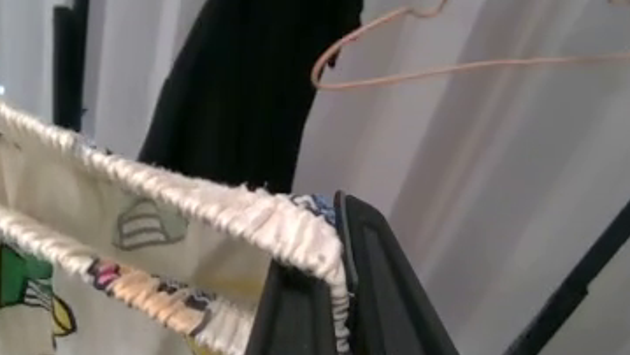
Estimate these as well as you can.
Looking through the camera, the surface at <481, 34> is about 1.02 metres away.
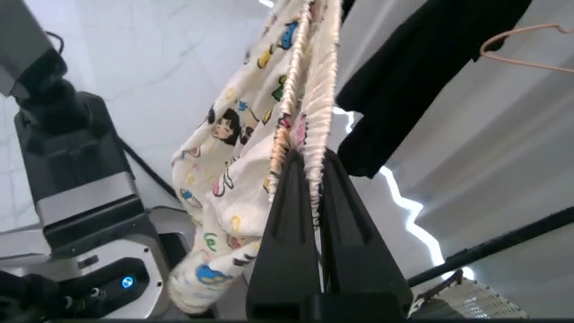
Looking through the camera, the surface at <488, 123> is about 1.04 metres away.
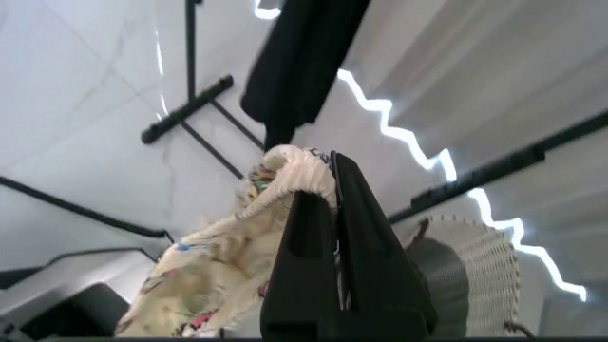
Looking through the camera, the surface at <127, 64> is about 1.06 metres away.
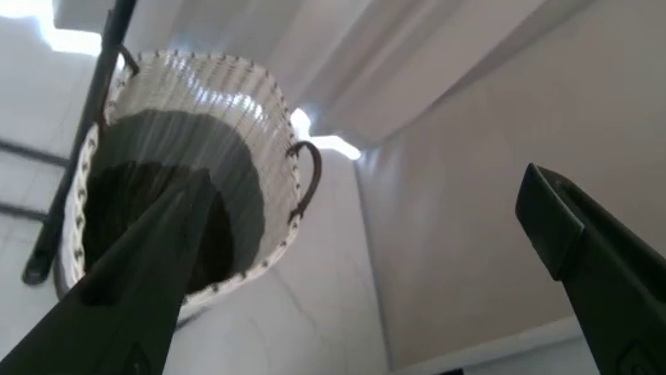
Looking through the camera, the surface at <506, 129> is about 1.15 metres away.
